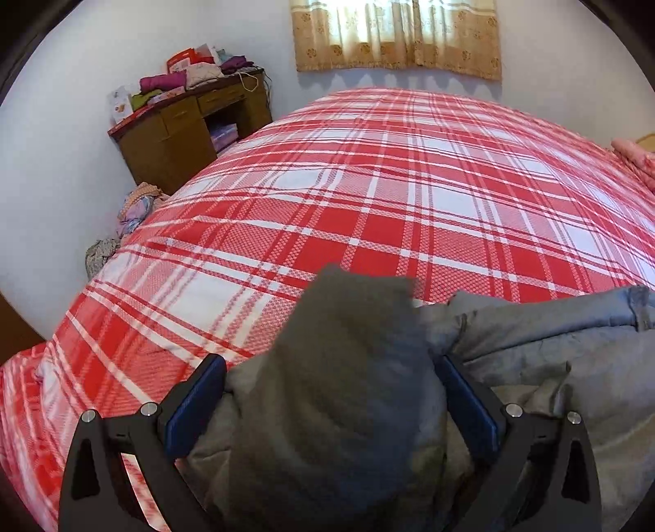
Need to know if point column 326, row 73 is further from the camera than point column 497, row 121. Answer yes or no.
Yes.

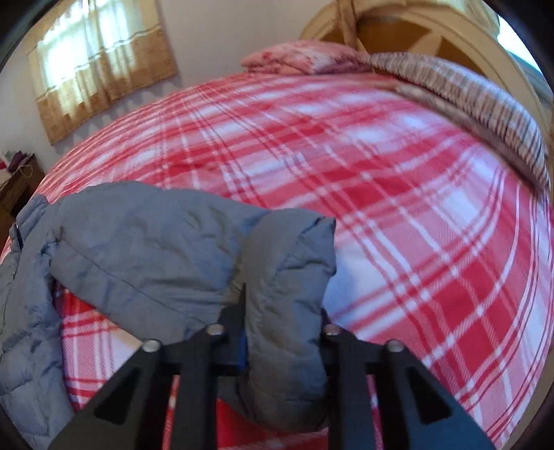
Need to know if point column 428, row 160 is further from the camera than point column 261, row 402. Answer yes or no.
Yes.

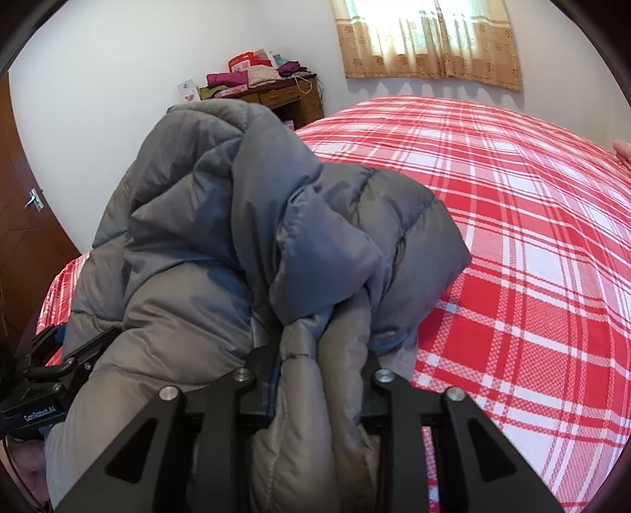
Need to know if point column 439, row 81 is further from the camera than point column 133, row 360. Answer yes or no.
Yes.

